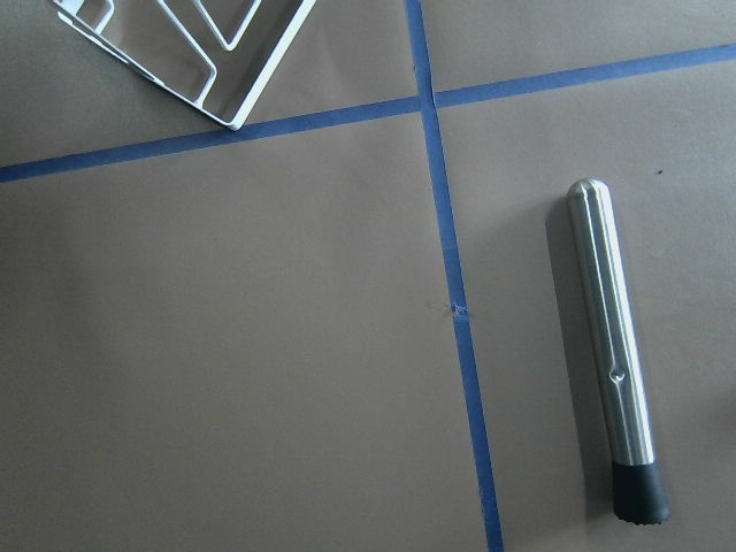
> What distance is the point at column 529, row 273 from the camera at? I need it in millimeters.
I'd estimate 337 millimeters.
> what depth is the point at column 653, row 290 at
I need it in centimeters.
Estimated at 33.5 centimeters.
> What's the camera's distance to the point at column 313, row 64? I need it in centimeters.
33.7 centimeters, roughly.
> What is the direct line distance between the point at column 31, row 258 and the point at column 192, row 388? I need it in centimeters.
Close to 13.5 centimeters.
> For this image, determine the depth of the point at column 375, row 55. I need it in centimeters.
The point at column 375, row 55 sits about 33.6 centimeters away.
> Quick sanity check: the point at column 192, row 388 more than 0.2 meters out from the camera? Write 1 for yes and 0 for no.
1
